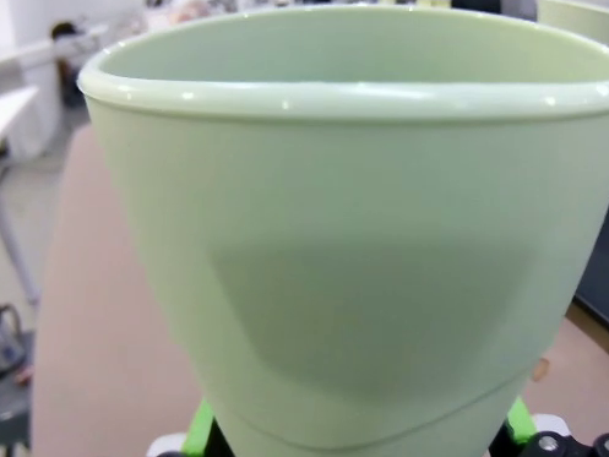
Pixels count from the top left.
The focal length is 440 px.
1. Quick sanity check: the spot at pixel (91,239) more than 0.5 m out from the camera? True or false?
false
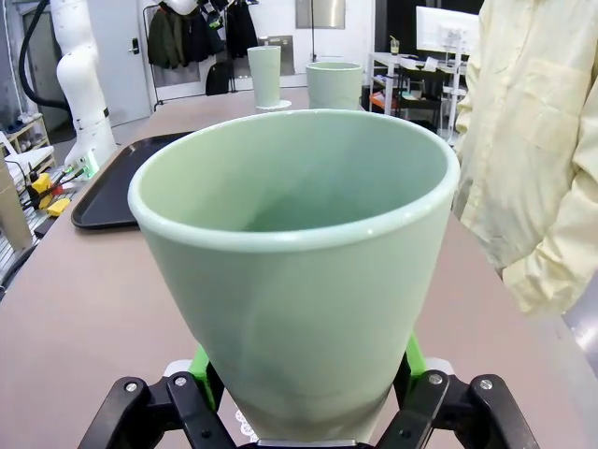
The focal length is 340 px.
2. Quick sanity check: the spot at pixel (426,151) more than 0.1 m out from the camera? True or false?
false
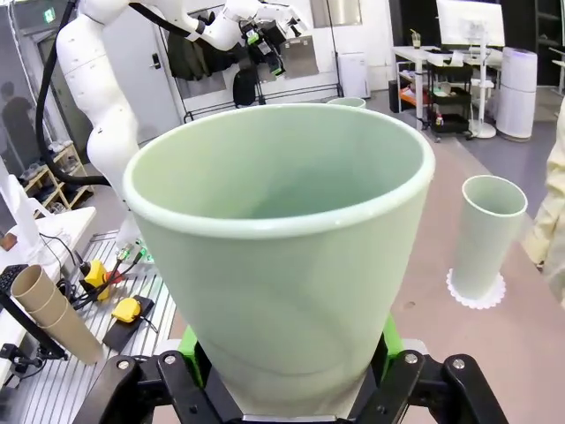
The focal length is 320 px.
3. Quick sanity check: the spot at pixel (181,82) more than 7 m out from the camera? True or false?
false
